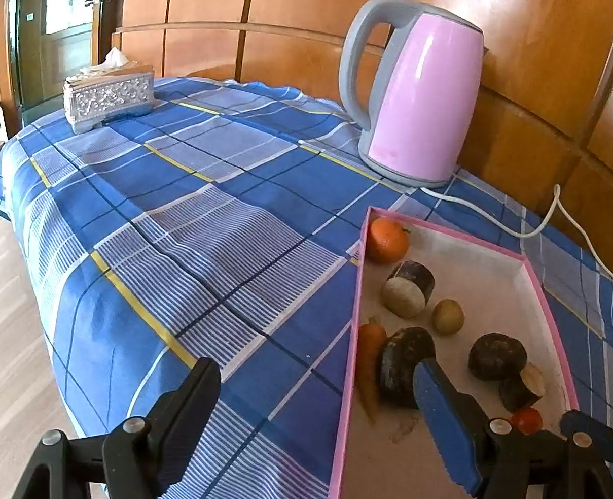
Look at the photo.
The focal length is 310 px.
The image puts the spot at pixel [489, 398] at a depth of 0.18 metres.
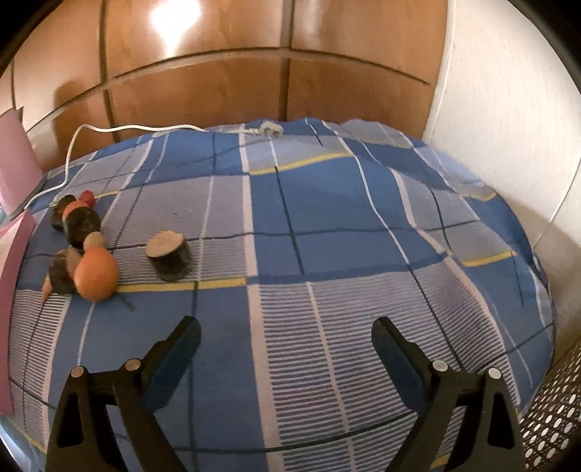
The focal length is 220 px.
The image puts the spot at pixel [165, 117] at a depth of 0.36 metres.
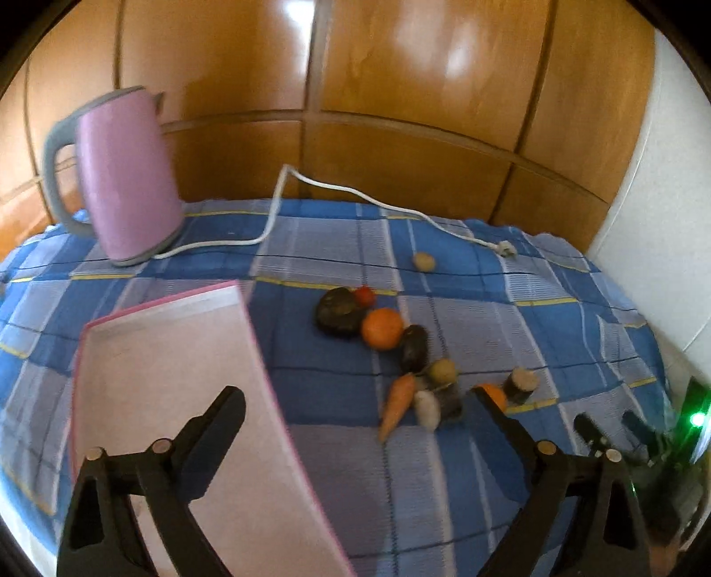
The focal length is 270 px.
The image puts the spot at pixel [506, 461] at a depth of 0.07 metres.
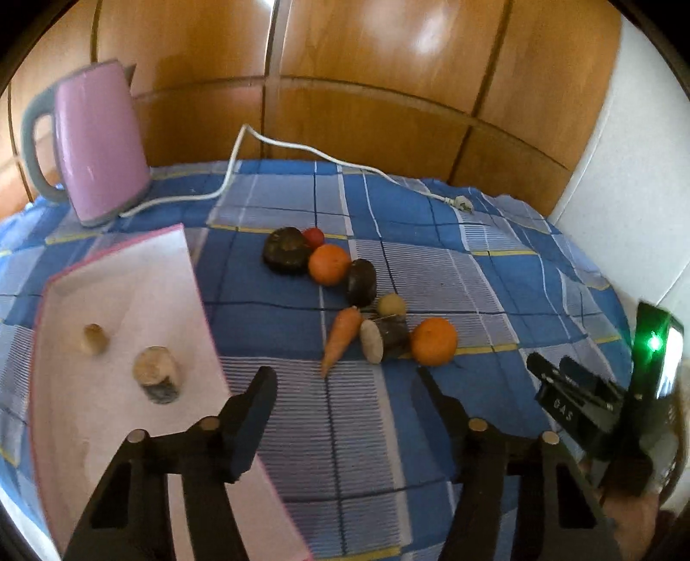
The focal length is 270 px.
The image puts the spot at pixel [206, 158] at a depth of 0.41 metres.
